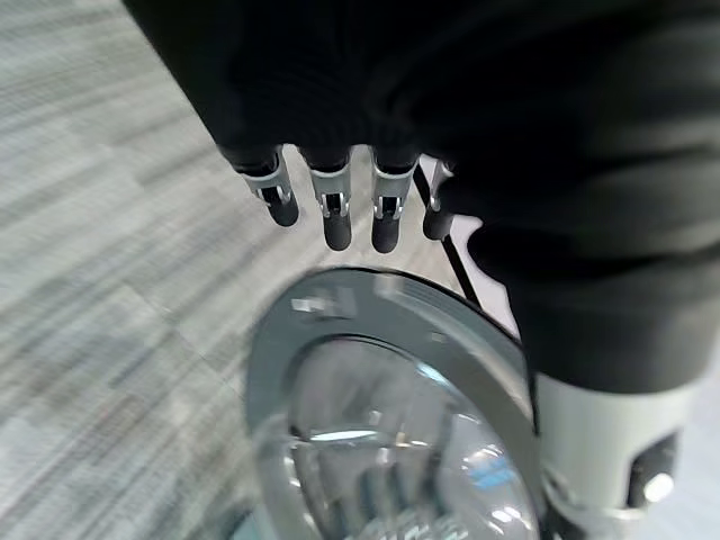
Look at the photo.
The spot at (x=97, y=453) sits 0.493 metres from the camera.
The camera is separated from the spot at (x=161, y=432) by 0.556 metres.
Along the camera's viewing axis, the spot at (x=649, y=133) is 0.044 metres out.
